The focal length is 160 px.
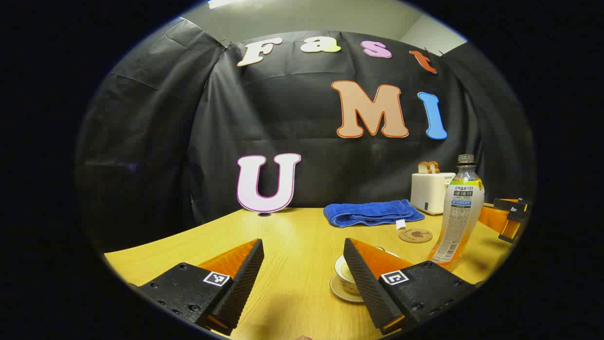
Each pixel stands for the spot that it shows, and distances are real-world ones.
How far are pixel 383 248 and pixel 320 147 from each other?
0.503 meters

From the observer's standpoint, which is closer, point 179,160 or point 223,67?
point 179,160

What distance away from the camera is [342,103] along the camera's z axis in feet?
1.983

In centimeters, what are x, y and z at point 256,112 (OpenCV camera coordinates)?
(-22.3, -32.4, 70.1)

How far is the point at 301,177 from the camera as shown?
0.673 meters

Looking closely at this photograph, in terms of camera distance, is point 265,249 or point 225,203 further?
point 225,203

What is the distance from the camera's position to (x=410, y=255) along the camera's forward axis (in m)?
0.196

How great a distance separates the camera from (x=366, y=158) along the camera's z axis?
61.8 cm

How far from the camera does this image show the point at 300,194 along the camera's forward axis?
2.218 feet

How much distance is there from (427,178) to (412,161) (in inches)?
7.53

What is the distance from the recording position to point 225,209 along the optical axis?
0.647 meters

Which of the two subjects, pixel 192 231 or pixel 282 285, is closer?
pixel 282 285

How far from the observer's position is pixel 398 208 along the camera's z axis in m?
0.448

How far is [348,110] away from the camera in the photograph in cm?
60.2

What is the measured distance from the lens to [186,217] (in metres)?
0.551

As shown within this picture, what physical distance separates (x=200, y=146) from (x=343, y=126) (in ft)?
2.080

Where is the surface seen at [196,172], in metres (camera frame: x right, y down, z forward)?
(-0.475, 0.009, 0.586)

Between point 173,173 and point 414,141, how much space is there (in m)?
1.080

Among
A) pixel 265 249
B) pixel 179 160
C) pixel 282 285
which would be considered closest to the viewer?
pixel 282 285

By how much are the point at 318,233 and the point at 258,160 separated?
477mm

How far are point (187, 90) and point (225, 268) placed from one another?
0.860 meters

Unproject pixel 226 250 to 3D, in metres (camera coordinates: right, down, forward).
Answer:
(-0.156, 0.186, 0.252)

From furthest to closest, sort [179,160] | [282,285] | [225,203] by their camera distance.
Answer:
[225,203] → [179,160] → [282,285]
